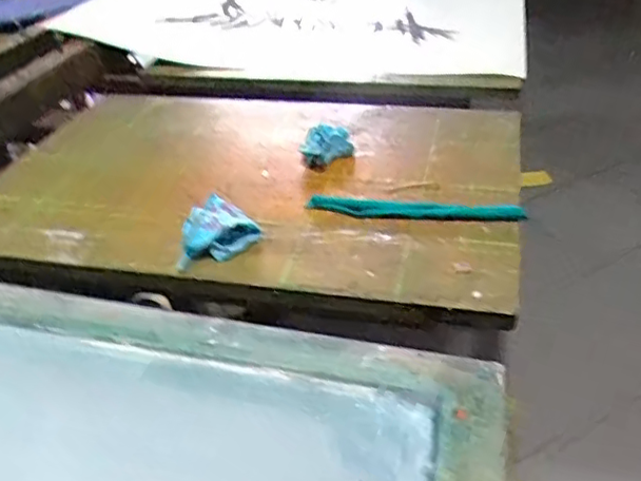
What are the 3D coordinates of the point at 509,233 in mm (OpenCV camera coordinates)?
(176, -6, 603)

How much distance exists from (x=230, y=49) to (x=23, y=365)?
41.37 inches

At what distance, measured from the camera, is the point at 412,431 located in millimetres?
386

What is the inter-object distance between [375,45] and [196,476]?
99.2 centimetres

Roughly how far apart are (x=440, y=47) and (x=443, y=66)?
0.054 m

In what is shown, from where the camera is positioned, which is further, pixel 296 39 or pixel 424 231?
pixel 296 39

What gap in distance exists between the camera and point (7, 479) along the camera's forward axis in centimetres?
37.2

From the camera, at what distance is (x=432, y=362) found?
43.6 cm

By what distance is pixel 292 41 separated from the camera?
49.12 inches

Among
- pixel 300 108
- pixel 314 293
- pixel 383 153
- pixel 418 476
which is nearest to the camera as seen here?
pixel 418 476

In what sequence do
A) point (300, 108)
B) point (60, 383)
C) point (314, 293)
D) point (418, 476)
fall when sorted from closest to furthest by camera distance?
point (418, 476), point (60, 383), point (314, 293), point (300, 108)

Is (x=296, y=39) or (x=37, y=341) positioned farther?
(x=296, y=39)

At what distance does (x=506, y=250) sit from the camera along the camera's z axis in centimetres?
58.2

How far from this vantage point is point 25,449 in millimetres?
388

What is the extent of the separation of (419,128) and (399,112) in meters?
0.049

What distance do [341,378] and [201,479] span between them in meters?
0.109

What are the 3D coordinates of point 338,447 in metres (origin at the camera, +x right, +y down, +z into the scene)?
(0.011, 0.121, 0.379)

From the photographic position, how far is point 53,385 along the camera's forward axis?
424 millimetres

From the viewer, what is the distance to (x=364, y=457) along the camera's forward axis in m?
0.375

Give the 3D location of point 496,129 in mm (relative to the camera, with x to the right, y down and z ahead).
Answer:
(208, -132, 765)

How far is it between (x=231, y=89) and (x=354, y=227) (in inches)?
21.13

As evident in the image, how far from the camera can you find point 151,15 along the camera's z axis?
1.629 m

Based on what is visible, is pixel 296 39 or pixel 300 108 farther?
pixel 296 39
